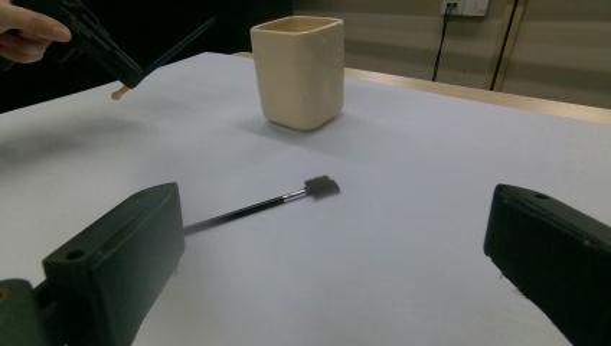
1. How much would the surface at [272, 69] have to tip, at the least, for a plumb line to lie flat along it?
Approx. 1 deg.
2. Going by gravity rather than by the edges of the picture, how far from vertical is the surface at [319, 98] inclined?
Approx. 2 deg.
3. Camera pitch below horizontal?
Approx. 35 deg.
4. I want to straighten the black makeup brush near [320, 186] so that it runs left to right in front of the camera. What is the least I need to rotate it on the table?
Approx. 10 deg.
